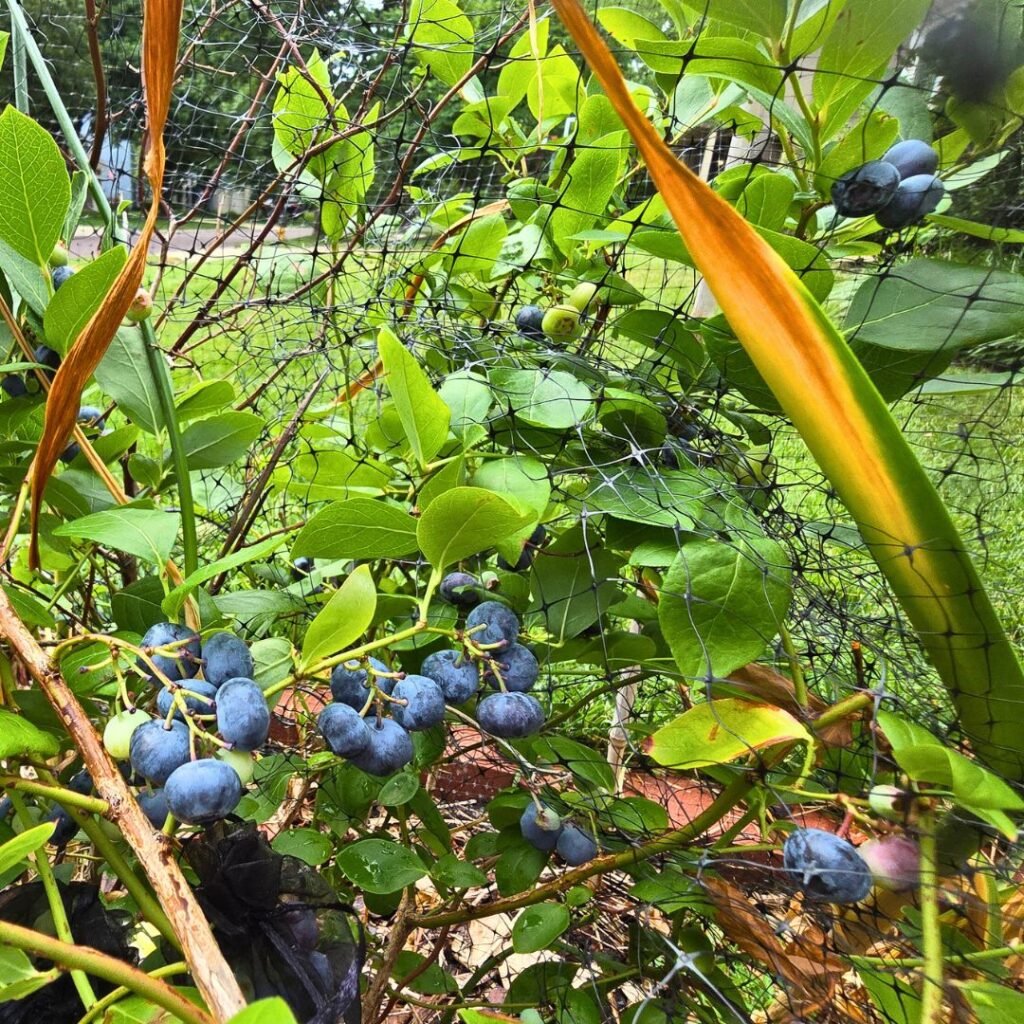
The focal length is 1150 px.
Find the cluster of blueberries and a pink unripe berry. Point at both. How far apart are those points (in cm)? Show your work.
Cluster of blueberries: pixel (434, 687), depth ~ 20.8 cm
Pink unripe berry: pixel (892, 861), depth ~ 19.9 cm
Difference across the image ~ 8.5 cm
Depth difference = 20.8 - 19.9 = 0.9 cm
Distance = sqrt(difference across the image**2 + depth difference**2) = sqrt(8.5**2 + 0.9**2) = 8.5 cm
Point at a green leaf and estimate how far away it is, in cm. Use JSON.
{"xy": [721, 734], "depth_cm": 20.4}
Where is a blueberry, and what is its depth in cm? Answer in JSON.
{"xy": [825, 866], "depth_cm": 19.4}
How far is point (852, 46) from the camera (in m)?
0.216
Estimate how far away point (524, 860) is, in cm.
26.2
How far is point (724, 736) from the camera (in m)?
0.204
